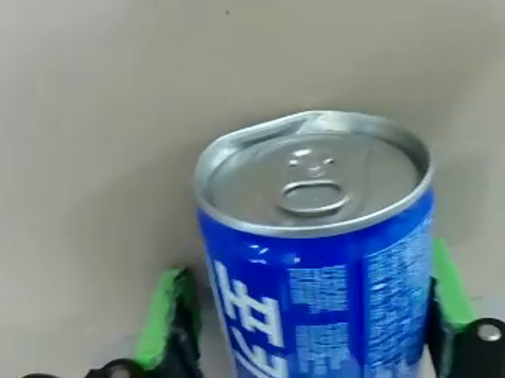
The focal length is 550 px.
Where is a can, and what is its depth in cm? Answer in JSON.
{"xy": [316, 200], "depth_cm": 10.9}
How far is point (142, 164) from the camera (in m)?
0.132
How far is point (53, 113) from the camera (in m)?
0.121
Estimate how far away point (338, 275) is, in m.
0.101
